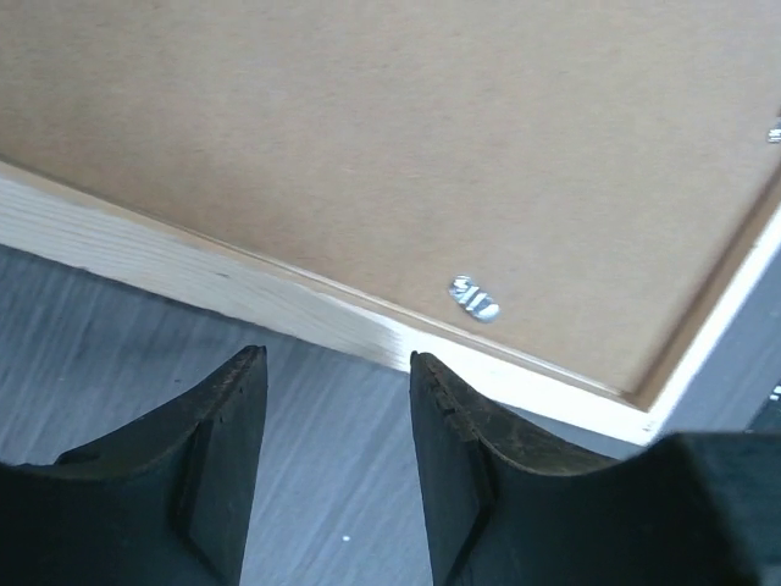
lateral gap from the fingertips to the small metal clip at column 469, row 296 = Right by 4.4 cm
the small metal clip at column 469, row 296 approach-axis distance ahead of gripper = 3.1 cm
